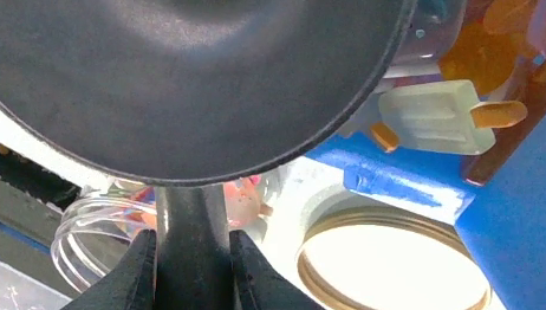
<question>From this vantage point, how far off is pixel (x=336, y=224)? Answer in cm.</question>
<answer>Pixel (x=336, y=224) sits about 23 cm away.</answer>
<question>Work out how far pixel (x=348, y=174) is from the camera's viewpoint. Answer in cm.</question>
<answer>About 14 cm from the camera.</answer>
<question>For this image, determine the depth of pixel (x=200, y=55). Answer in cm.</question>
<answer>Its depth is about 11 cm.</answer>
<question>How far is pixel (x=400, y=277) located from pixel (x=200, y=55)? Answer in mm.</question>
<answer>Roughly 176 mm.</answer>
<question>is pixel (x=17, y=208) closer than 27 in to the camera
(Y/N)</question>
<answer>Y.</answer>
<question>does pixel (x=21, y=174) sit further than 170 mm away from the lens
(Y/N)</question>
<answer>Y.</answer>
